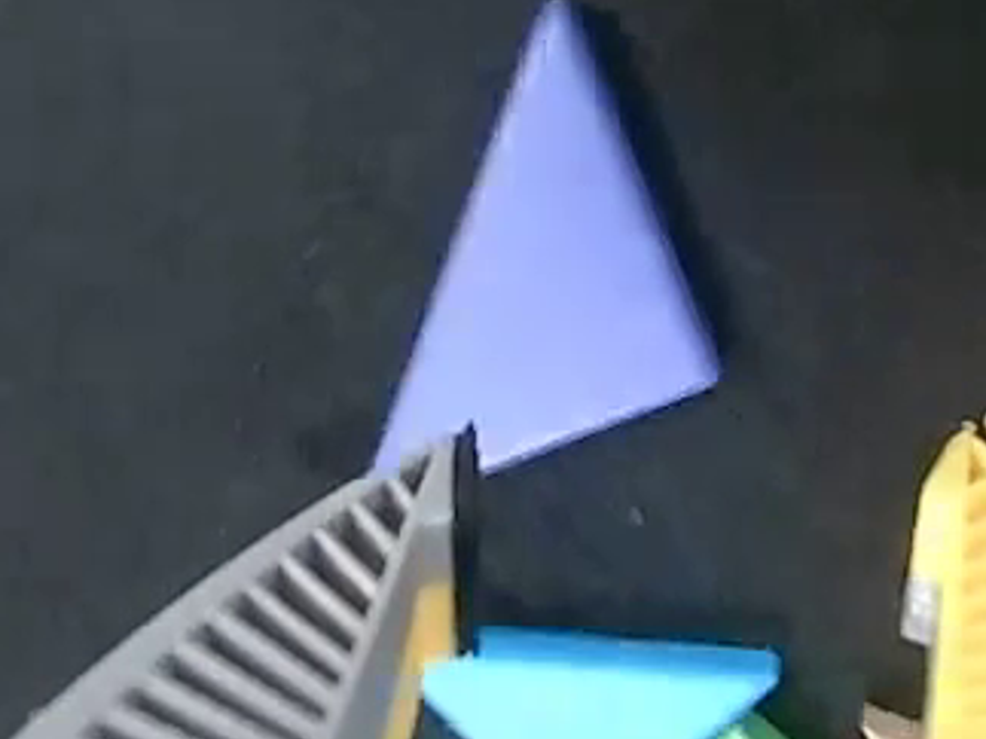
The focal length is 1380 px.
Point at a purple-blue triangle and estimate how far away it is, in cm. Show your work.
Pixel: (566, 270)
Edge pixels: (458, 225), (727, 325)
Apparent span = sqrt((727 - 458)^2 + (325 - 225)^2) = 287 px
Physical span: about 3.3 cm
Depth = focal length * physical span / apparent span = 1380 * 3.3 / 287 = 15.9 cm
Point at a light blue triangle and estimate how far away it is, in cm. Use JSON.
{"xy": [587, 719], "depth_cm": 16.0}
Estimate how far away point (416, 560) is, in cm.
11.2
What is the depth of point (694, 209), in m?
0.158
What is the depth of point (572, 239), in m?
0.153
